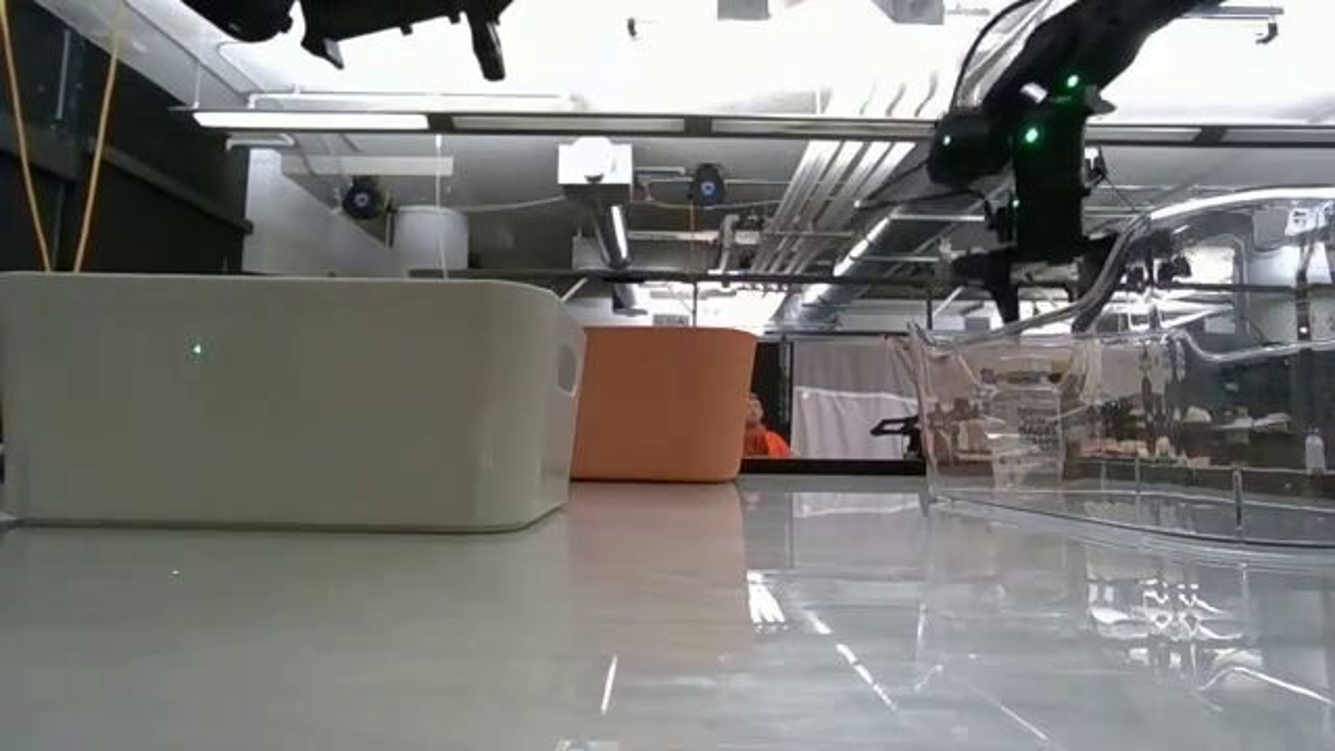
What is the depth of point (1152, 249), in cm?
58.7
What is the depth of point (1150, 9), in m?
0.520
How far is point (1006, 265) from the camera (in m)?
0.613
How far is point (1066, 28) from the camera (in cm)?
55.6
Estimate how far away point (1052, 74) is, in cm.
56.3
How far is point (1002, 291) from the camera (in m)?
0.616
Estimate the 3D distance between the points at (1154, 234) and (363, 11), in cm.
68.5
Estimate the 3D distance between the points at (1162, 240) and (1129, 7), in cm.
19.1
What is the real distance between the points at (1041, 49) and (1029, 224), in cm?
14.2
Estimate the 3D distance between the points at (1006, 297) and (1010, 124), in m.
0.152
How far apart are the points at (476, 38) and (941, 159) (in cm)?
44.4
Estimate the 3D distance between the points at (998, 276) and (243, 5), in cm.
64.6
